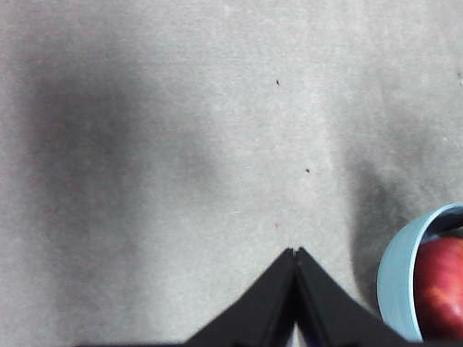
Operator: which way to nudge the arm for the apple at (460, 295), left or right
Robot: right
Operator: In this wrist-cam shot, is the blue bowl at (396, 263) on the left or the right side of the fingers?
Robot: right
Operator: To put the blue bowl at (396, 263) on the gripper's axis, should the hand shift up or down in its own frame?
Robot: down
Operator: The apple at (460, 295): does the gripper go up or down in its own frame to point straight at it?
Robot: down
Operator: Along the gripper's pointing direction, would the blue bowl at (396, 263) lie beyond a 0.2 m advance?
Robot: no
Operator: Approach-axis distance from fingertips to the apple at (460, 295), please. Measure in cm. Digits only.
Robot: 11.4
